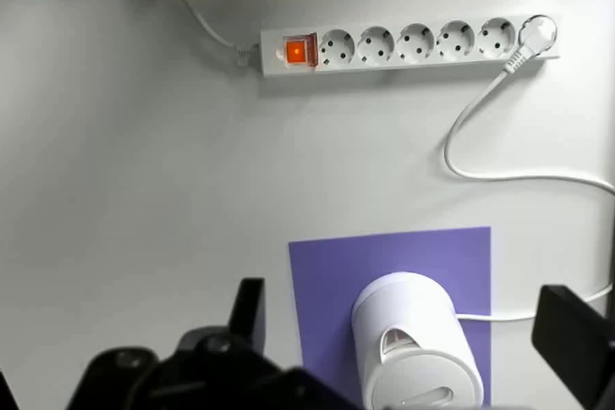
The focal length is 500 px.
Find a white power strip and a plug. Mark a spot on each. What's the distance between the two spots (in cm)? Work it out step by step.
White power strip: at (441, 42), depth ≈ 55.0 cm
Plug: at (539, 32), depth ≈ 52.5 cm
Gap across the image ≈ 9.6 cm
Depth gap = 55.0 - 52.5 = 2.5 cm
Distance = sqrt(gap across the image^2 + depth gap^2) = sqrt(9.6^2 + 2.5^2) = 9.9 cm
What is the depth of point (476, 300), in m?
0.667
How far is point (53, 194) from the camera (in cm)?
65.8
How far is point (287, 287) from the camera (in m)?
0.679
